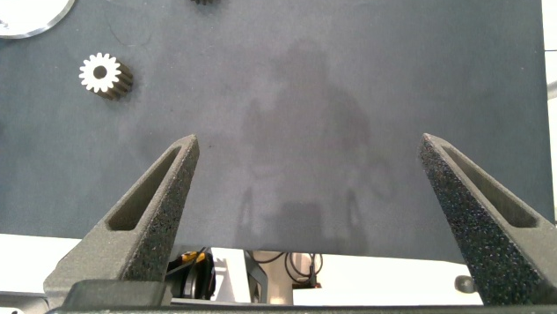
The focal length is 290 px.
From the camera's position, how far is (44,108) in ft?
1.03

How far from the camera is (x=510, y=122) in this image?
29.8 cm

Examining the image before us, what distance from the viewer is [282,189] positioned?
0.30 m

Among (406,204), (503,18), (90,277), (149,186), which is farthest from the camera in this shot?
(503,18)

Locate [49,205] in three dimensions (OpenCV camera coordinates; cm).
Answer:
(-24.0, 5.1, 30.2)

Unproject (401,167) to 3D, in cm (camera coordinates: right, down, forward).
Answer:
(12.9, 1.1, 29.6)

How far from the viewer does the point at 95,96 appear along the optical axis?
1.033 ft

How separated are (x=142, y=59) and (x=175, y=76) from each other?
43 mm

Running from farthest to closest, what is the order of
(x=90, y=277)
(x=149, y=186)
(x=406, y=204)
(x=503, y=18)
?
(x=503, y=18) > (x=406, y=204) > (x=149, y=186) > (x=90, y=277)

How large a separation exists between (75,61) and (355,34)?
314 millimetres

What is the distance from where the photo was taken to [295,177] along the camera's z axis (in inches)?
11.73

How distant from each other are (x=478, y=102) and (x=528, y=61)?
0.243ft

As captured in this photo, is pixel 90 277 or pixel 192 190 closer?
pixel 90 277

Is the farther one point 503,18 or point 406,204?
point 503,18

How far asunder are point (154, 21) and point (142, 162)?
16.0 cm

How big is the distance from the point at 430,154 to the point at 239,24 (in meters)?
0.27

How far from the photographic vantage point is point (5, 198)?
0.997ft

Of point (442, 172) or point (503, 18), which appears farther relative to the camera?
point (503, 18)

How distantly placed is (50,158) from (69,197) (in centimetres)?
4.8

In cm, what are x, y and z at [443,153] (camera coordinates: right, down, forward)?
(6.3, -0.2, 10.7)

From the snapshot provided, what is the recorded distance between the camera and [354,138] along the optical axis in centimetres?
30.1

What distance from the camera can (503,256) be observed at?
0.07m

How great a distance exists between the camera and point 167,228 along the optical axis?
0.09 m
